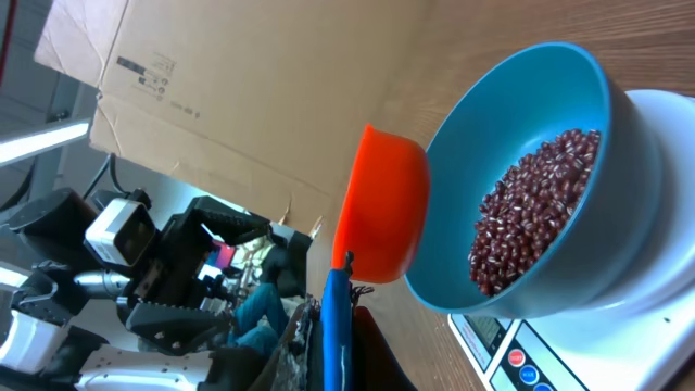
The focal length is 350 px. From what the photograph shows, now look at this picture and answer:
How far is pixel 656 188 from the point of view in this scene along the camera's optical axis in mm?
153

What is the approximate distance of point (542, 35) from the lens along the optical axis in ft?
1.288

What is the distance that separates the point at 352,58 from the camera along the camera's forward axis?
36.03 inches

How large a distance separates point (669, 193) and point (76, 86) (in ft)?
12.542

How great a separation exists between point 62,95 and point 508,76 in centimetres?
379.8

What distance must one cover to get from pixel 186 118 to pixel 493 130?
851mm

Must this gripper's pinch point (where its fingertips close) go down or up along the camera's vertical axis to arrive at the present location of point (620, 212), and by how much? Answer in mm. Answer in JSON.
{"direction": "up", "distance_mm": 27}

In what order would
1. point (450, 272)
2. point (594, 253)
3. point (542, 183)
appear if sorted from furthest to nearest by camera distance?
point (450, 272)
point (542, 183)
point (594, 253)

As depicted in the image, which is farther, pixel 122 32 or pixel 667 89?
pixel 122 32

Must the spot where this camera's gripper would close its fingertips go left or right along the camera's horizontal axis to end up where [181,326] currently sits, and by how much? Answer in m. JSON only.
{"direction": "left", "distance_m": 0.130}

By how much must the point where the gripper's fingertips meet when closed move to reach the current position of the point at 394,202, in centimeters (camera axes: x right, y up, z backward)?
(1.7, 3.2, -2.5)

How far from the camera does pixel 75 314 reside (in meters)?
0.366

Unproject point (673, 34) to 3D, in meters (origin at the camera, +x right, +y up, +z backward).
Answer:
(0.232, 0.113, -0.248)

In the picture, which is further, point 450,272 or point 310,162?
point 310,162

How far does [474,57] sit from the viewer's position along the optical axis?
1.752ft

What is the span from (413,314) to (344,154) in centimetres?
65.8

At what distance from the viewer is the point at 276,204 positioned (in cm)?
105.0

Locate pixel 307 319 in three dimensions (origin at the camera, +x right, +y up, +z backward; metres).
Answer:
(-0.008, -0.028, -0.079)

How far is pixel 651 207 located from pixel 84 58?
1.082 m

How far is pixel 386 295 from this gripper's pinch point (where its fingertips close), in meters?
0.408

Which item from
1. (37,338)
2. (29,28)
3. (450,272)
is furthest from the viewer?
(29,28)

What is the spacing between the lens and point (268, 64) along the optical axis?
895 millimetres

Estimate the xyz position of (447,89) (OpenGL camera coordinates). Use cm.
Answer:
(16.9, 17.0, -57.6)

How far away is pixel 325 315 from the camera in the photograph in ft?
0.256

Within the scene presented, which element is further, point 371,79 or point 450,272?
point 371,79

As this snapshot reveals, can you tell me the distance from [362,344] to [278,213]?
100.9 cm

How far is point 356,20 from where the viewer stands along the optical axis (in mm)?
880
